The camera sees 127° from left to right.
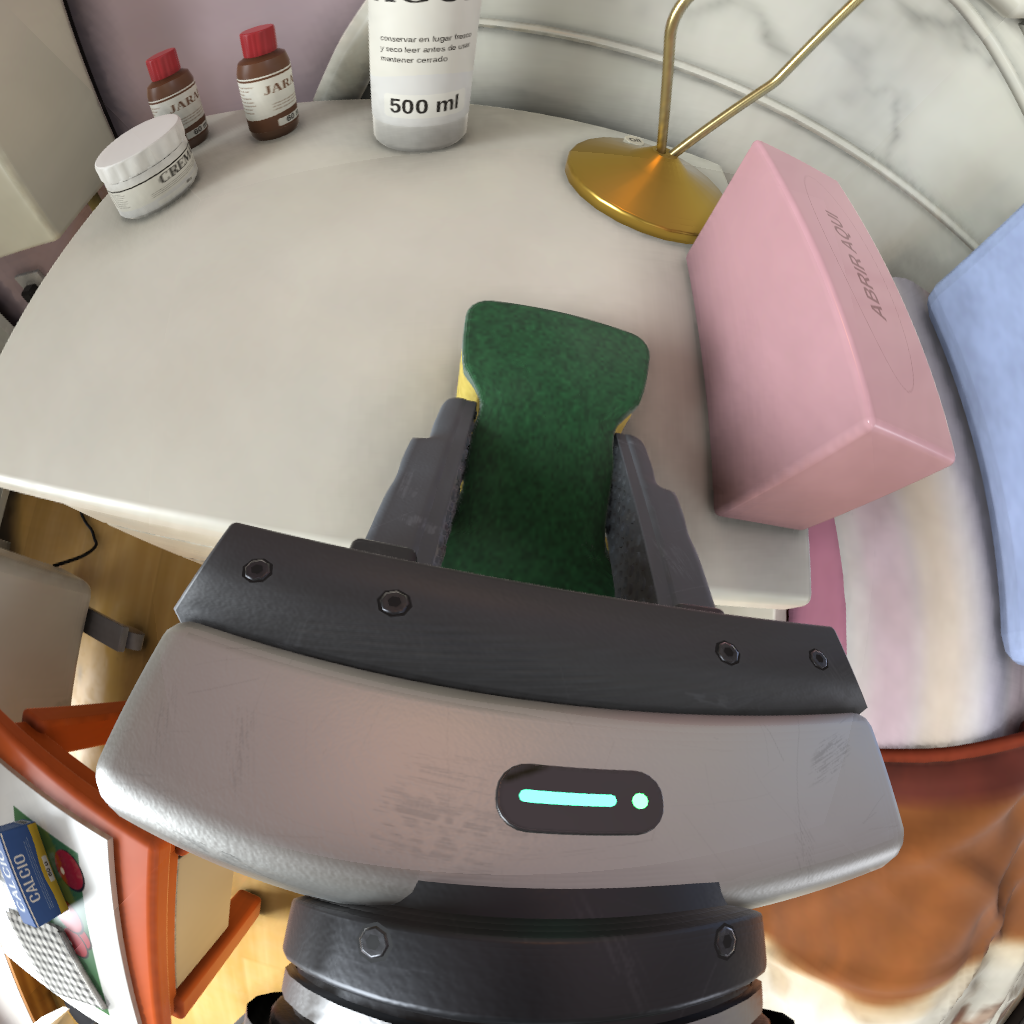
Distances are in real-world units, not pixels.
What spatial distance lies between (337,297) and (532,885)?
0.208 meters

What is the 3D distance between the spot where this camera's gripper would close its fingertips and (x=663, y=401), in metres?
0.067

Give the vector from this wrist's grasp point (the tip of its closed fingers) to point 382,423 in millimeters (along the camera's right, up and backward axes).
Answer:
(-57, 9, -12)

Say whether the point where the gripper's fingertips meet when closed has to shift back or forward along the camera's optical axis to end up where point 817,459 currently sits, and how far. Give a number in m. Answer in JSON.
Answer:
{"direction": "back", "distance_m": 0.038}

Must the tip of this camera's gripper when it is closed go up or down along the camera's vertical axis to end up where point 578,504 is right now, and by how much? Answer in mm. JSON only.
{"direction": "down", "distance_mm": 21}

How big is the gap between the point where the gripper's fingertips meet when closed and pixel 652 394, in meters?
0.064

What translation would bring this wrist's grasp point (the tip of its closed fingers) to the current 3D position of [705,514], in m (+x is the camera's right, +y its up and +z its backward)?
(0.067, -0.024, -0.020)

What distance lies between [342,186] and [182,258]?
0.096 metres

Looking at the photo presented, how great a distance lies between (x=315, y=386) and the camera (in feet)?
0.536

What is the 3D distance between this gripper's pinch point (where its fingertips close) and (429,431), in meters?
0.042

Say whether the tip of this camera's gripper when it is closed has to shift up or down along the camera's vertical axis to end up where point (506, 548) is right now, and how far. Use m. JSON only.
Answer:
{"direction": "down", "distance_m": 0.033}

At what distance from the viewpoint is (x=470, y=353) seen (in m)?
0.139

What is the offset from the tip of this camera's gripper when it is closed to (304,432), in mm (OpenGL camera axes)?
(-86, 6, -7)

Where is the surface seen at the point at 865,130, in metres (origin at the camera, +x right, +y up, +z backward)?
(0.280, 0.302, -0.196)

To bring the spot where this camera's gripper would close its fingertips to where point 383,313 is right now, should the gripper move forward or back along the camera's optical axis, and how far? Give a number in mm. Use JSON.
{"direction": "forward", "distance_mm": 26}

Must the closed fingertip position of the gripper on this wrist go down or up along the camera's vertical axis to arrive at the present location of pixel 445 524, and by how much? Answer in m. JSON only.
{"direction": "down", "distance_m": 0.026}

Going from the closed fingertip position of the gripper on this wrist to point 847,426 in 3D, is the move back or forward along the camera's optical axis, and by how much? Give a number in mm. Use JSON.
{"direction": "back", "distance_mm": 52}

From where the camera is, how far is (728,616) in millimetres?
71

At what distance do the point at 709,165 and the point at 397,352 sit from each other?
294mm

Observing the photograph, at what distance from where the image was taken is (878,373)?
97 millimetres
